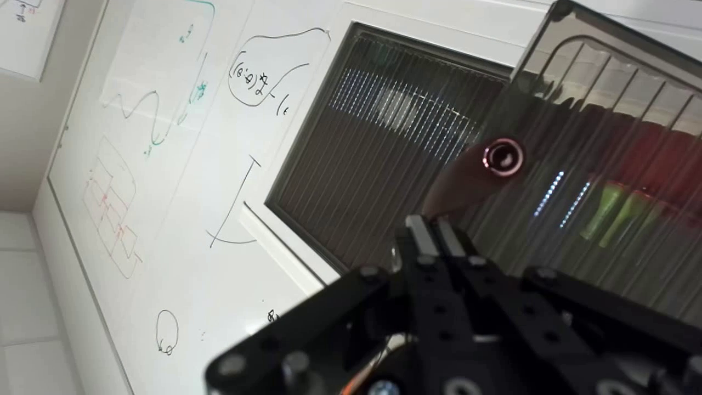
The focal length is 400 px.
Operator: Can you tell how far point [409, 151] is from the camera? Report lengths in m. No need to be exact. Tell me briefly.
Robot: The depth is 0.3 m.
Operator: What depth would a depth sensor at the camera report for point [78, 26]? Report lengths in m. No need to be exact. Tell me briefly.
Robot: That's 1.7 m.
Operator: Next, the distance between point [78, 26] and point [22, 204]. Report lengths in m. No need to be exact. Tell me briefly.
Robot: Looks like 0.9 m.
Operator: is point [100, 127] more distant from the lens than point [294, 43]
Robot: yes
